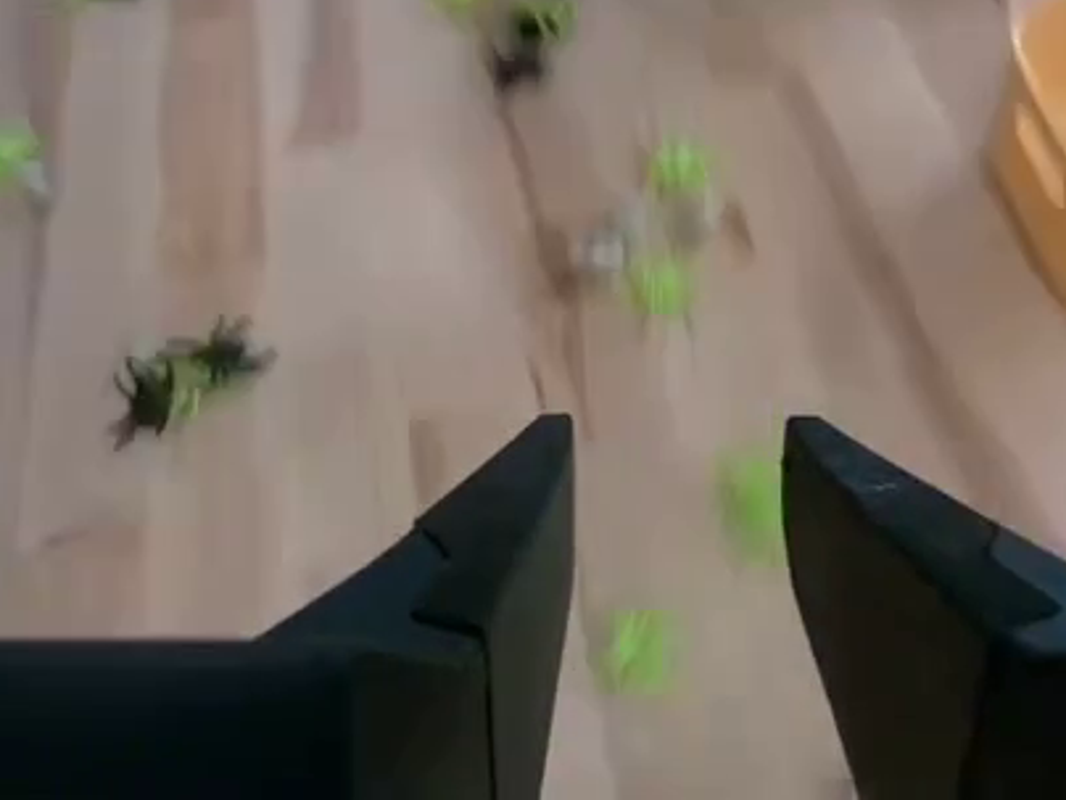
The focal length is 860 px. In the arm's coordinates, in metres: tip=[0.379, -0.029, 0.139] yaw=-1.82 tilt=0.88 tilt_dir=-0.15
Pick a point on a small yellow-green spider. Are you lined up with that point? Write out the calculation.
Small yellow-green spider: pixel (639, 632)
Going straight down, the gripper lands at: (716, 642)
Gap right in the image ≈ -0.020 m
Gap up in the image ≈ 0.003 m
Image right, in the arm's axes = (cos(yaw), sin(yaw)) = (cos(-1.82), sin(-1.82)) = (-0.247, -0.969)
Image up, in the arm's axes = (-sin(yaw), cos(yaw)) = (0.969, -0.247)
Move = gap right * image right + gap up * image up = -0.020 * (-0.247, -0.969) + 0.003 * (0.969, -0.247) = (0.008, 0.019) m
Target = tip + move = (0.379, -0.029) + (0.008, 0.019) = (0.387, -0.010) m
Distance to move = sqrt(0.008^2 + 0.019^2) = 0.021 m
Lined up (within 0.02 m)? 0.021 >= 0.02, so no
